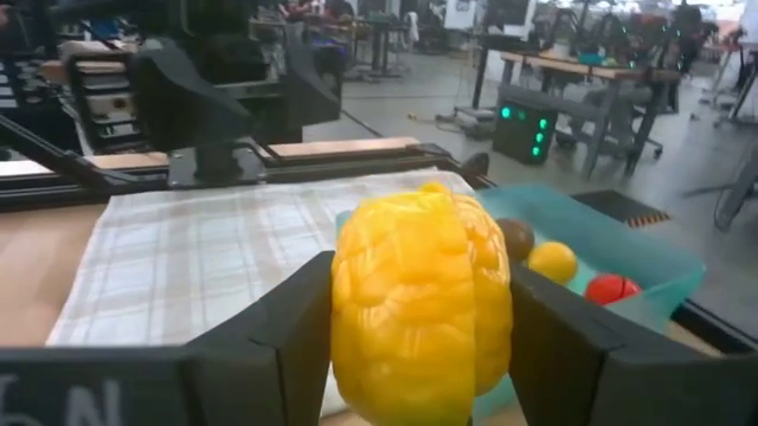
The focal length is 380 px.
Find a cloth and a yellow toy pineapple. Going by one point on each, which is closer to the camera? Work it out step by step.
Cloth: at (191, 252), depth ≈ 38.9 cm
Yellow toy pineapple: at (422, 314), depth ≈ 7.8 cm
Depths: 7.8 < 38.9
Answer: yellow toy pineapple
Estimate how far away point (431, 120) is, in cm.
420.3
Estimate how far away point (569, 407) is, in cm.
6.9
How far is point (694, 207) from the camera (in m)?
2.775
